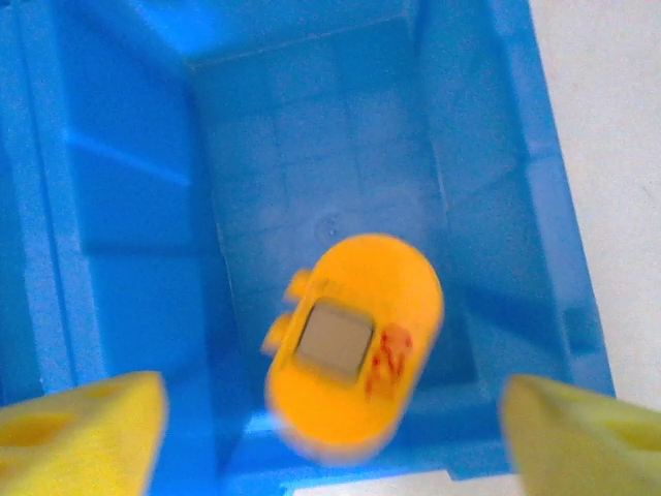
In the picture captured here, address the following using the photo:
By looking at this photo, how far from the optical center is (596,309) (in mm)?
107

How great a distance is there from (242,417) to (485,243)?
0.148m

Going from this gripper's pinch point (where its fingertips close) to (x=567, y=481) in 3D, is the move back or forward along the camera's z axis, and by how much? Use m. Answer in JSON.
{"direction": "back", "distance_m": 0.025}

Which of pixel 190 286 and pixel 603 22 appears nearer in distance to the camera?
pixel 190 286

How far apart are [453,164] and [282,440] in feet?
0.504

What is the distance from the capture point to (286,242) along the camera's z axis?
0.226 meters

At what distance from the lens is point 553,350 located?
116mm

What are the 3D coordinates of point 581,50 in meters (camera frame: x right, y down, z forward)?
(0.136, -0.107, 0.216)

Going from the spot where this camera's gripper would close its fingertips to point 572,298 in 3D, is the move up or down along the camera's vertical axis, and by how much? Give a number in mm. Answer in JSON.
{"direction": "up", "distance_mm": 20}

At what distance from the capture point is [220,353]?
7.93 inches

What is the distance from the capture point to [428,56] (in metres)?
0.192

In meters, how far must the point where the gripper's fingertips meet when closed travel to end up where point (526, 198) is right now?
0.077

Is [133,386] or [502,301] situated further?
[502,301]

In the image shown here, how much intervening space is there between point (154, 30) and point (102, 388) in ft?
0.573

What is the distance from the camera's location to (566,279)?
4.27 inches

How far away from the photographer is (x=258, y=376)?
225 mm

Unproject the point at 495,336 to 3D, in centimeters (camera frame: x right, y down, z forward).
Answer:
(7.0, 3.7, 16.9)

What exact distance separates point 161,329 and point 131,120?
0.085 meters

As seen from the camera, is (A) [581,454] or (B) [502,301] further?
(B) [502,301]

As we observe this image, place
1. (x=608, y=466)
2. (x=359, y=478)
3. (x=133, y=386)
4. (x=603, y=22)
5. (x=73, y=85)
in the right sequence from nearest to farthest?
(x=608, y=466) → (x=133, y=386) → (x=73, y=85) → (x=359, y=478) → (x=603, y=22)

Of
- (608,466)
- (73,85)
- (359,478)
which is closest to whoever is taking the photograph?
(608,466)

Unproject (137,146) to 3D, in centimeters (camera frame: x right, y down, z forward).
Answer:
(-7.8, -4.1, 16.4)

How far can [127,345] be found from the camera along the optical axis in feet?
0.442

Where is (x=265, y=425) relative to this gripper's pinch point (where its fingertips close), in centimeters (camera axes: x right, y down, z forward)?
(-3.5, 6.1, 12.3)

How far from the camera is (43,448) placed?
60 millimetres

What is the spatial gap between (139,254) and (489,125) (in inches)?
5.25

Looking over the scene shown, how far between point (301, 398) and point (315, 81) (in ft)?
0.567
